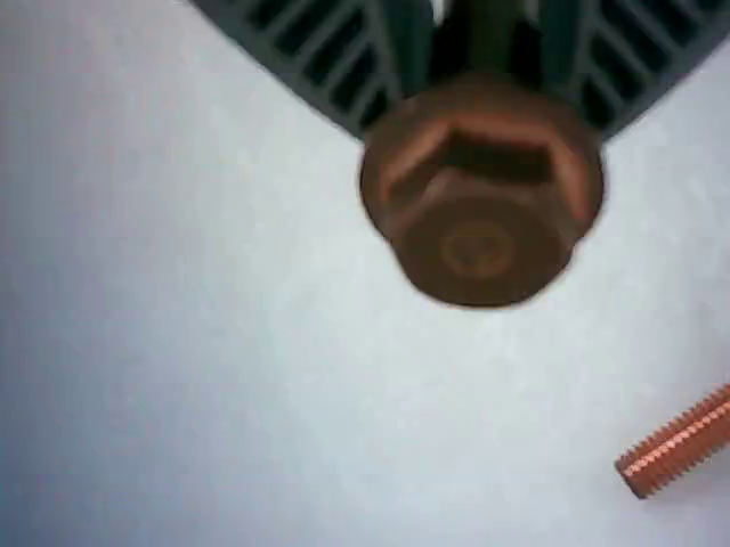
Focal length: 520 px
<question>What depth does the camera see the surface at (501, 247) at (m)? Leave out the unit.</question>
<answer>0.072</answer>
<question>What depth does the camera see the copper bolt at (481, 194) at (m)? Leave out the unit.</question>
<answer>0.068</answer>
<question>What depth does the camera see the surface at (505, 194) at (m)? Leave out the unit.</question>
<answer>0.068</answer>
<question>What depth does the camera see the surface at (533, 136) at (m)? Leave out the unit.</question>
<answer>0.070</answer>
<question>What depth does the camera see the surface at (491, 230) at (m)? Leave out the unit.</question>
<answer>0.070</answer>
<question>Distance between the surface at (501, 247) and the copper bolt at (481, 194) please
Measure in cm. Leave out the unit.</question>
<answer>0.9</answer>
